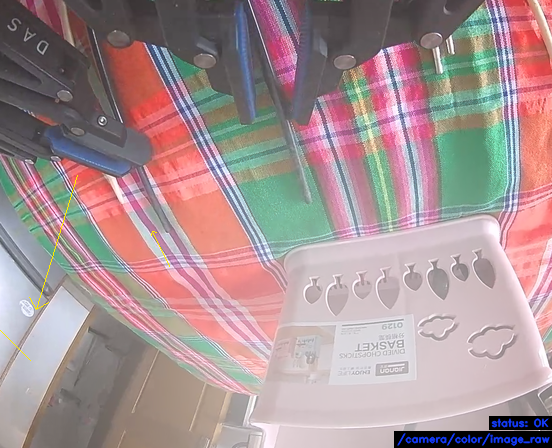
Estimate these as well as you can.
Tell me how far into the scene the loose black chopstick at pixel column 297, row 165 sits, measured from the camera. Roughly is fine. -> 14 cm.
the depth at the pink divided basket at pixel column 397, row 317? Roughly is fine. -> 13 cm.
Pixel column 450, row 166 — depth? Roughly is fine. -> 12 cm.
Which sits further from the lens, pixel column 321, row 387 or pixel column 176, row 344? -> Pixel column 176, row 344.
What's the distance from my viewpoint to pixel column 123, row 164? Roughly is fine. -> 15 cm.
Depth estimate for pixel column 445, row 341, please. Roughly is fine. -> 10 cm.
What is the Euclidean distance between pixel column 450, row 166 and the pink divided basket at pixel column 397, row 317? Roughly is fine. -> 8 cm.
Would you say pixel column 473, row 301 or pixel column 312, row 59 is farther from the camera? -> Pixel column 473, row 301.
